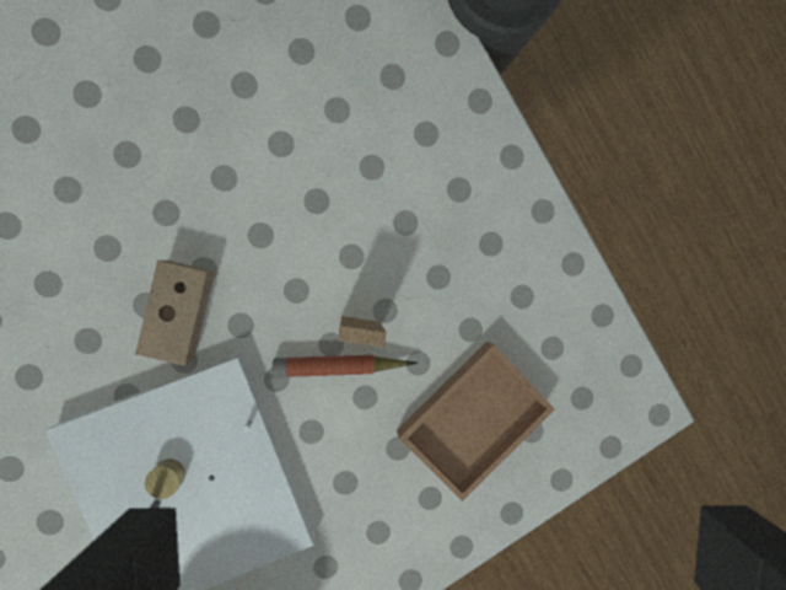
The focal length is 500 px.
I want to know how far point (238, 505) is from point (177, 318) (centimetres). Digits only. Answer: 14.8
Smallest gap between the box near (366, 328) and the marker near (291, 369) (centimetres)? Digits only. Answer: 1.5
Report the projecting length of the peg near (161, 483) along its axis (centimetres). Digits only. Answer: 1.5
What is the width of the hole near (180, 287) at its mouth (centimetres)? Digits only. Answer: 0.9
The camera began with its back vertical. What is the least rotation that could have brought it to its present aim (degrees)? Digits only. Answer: 83
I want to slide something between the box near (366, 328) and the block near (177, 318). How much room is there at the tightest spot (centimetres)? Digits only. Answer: 10.1
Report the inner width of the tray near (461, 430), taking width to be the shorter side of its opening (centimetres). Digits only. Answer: 6.3
